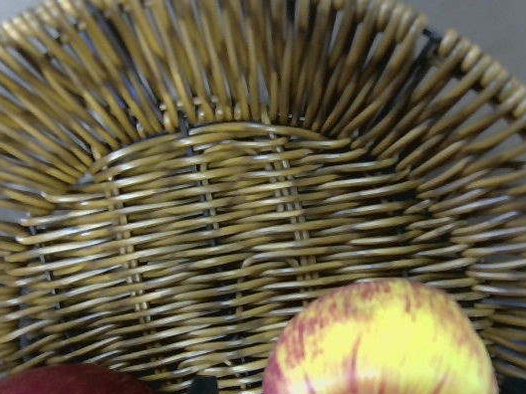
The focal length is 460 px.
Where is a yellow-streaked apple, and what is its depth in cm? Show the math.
Location: (381, 387)
Edges: (264, 378), (494, 378)
Apparent size = 494 - 264 = 230 px
Physical size: about 5.7 cm
Distance from the camera = focal length * physical size / apparent size = 460 * 5.7 / 230 = 11.4 cm
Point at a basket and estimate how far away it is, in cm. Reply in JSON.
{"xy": [210, 163], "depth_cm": 16.6}
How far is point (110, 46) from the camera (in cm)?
14.5
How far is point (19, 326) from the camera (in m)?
0.175
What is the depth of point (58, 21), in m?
0.136
